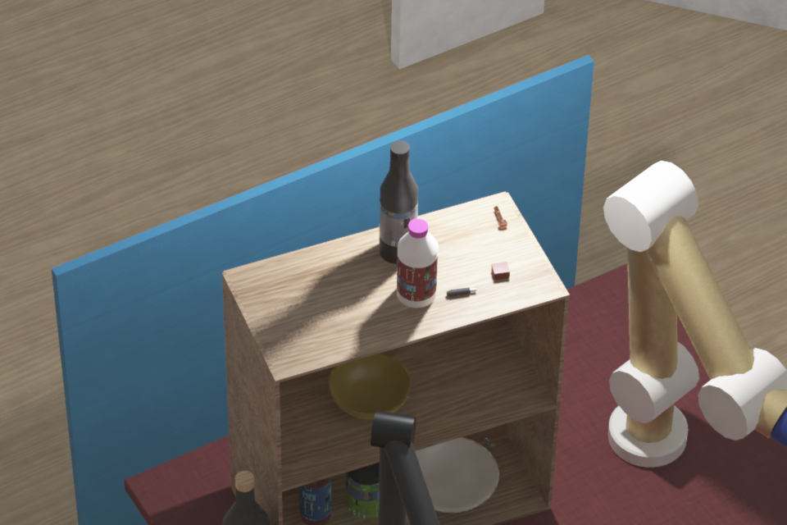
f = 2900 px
Q1. what depth is the spot at pixel [298, 4] at
Use centimetres.
A1. 693

Q2. need distance the bowl near [458, 474] to the plug near [460, 291]
Use centimetres.
A2. 54

Q3. Depth to the bowl near [458, 474], please. Use centimetres.
A3. 500

Q4. What's the range from the camera to the block near [500, 271] (centimetres)?
A4. 458

Q5. If I'm looking through this camera, how far away is the spot at pixel [257, 177] (centimetres)?
A5. 653

Q6. What's the distance from my viewpoint to the plug near [460, 291] (centimetres)?
A6. 456

Q7. How far does the camera sit from the spot at pixel [507, 169] (centimetres)?
A7. 531

